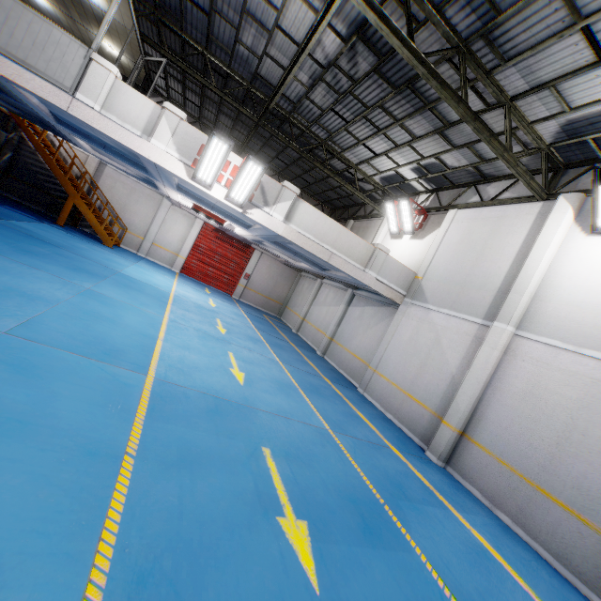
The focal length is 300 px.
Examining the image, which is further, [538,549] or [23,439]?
[538,549]

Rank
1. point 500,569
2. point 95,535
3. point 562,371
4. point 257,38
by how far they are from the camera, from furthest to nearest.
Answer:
1. point 257,38
2. point 562,371
3. point 500,569
4. point 95,535

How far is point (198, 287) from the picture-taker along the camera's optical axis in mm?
17734

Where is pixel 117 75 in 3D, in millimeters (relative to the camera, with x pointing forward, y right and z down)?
(7574, -4604, -5669)

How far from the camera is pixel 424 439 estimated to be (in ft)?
28.7

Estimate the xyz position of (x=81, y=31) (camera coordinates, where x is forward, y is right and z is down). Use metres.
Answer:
(10.46, -7.63, -9.37)

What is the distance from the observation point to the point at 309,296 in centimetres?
1944

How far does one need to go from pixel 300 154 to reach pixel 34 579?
47.3 ft

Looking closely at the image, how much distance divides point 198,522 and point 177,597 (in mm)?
689

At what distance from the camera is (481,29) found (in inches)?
251

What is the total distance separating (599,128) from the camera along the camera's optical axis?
720 centimetres

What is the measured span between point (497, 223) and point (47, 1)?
1614cm

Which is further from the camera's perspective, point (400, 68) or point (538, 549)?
point (400, 68)

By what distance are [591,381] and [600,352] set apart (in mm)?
650

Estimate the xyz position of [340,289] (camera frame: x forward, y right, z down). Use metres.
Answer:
(16.91, 2.25, -0.61)

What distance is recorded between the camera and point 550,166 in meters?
8.98

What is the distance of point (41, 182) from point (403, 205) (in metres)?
19.2

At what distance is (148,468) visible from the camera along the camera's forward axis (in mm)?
3248

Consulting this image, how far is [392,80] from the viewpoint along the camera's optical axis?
28.8ft

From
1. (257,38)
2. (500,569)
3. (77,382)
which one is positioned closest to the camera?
(77,382)

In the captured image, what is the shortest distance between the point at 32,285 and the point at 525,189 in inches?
532

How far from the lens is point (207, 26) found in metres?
10.4

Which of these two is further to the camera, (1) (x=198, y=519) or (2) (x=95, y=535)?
(1) (x=198, y=519)
